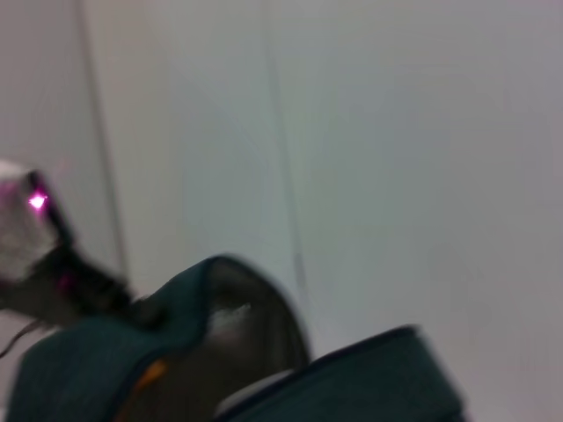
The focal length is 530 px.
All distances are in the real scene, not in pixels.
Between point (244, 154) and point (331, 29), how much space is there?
21.9 cm

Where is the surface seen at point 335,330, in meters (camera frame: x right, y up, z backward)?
(0.055, -0.134, -0.606)

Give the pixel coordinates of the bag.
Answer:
[352, 387]

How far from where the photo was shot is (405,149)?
46.5 cm

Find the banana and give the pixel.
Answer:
(150, 374)

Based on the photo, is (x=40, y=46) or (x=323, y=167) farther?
(x=40, y=46)

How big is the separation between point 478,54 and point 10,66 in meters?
1.154

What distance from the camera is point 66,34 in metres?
1.268

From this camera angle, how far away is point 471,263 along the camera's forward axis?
436 millimetres

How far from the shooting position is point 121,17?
92.8 centimetres

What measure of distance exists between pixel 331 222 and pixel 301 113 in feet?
0.396

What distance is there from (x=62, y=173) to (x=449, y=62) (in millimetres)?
1095

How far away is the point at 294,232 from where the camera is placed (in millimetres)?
624

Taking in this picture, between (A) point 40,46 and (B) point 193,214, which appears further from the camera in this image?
(A) point 40,46

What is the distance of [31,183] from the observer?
0.466 meters

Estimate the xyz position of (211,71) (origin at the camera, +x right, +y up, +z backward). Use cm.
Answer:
(-10.1, 18.7, -70.8)

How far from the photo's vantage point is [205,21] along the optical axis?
0.697 m

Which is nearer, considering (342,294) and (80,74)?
(342,294)

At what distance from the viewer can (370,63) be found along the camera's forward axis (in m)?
0.476
